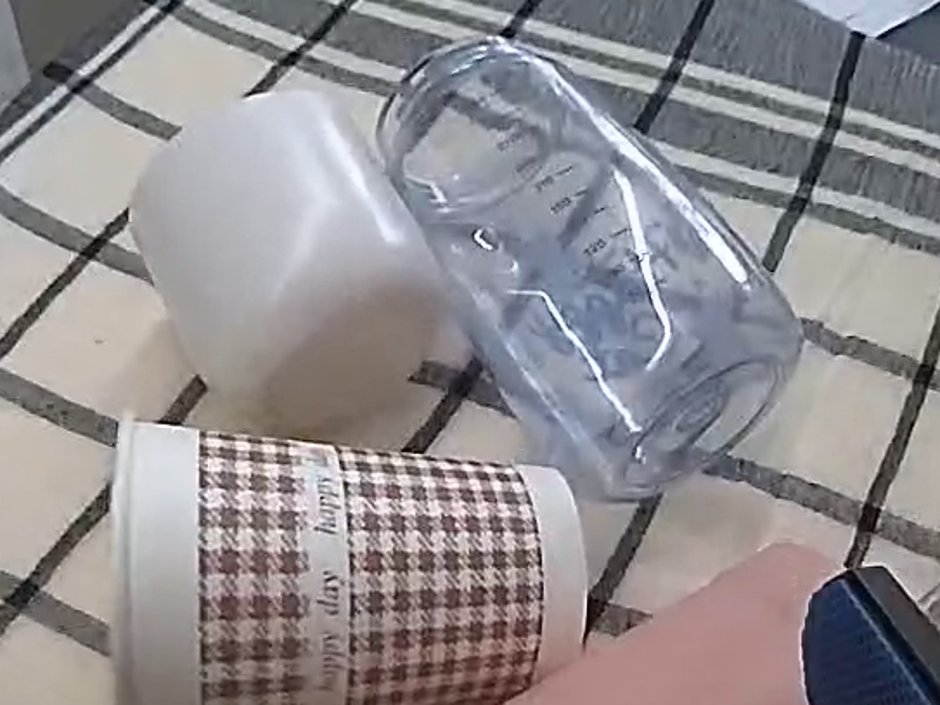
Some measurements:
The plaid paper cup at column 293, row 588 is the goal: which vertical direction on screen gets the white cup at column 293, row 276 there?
down
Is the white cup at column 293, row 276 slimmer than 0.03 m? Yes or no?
no
